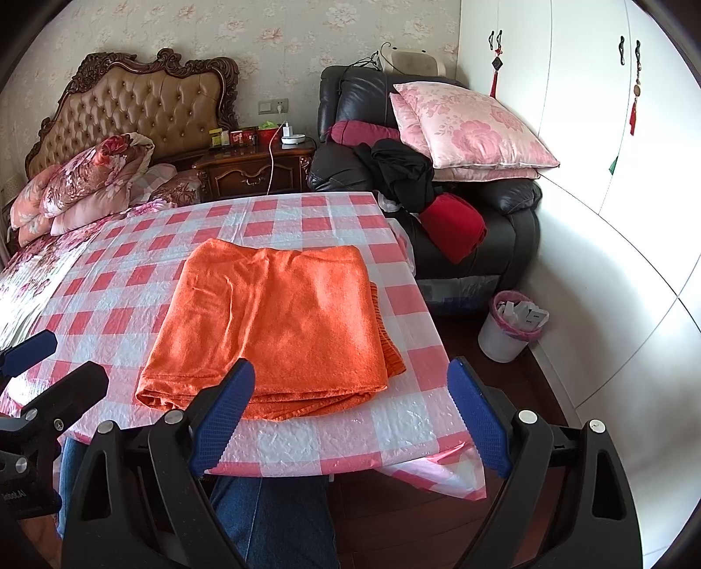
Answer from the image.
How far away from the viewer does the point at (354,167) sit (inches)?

32.3

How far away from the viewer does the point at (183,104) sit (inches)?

40.6

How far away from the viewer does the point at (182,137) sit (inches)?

45.6

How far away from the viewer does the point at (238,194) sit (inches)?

44.9

